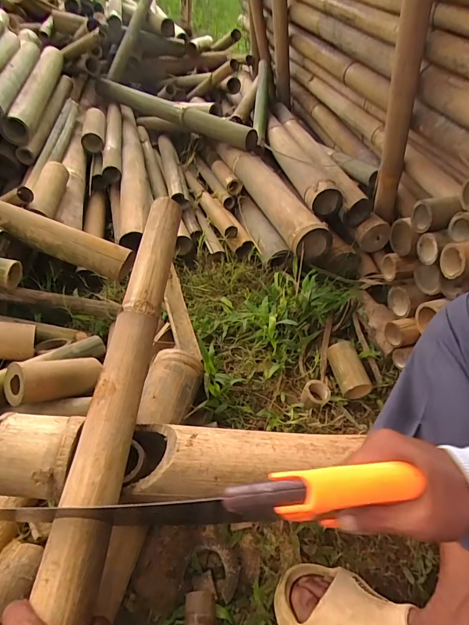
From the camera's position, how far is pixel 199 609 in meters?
0.414

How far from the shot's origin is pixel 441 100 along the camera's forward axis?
0.712 m

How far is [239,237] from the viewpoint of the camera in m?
0.976

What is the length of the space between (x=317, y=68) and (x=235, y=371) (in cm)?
113.7

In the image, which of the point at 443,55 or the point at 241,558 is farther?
the point at 443,55

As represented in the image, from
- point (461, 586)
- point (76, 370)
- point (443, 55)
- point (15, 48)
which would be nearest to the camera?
point (461, 586)

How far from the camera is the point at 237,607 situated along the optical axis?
1.456 ft

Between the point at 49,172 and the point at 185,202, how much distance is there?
13.89 inches

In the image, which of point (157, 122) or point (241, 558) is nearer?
point (241, 558)

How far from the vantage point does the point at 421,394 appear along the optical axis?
0.459 m

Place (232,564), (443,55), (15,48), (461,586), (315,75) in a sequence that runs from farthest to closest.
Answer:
(315,75), (15,48), (443,55), (232,564), (461,586)

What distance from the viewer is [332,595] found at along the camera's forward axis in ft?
1.332

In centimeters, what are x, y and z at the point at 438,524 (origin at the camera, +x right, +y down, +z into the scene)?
(14.0, 14.5, 25.0)

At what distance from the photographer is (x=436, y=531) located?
0.820 feet

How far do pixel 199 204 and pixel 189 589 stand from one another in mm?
958

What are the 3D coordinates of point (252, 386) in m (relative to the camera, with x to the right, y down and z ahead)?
(0.034, 0.137, 0.678)

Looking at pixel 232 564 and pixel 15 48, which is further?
pixel 15 48

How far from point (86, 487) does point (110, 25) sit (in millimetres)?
1902

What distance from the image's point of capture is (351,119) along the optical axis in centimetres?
110.9

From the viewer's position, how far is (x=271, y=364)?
703mm

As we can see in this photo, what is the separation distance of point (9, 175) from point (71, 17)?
38.23 inches

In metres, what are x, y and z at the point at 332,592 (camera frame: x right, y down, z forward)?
(0.110, 0.314, 0.409)

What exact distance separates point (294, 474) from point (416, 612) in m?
0.244
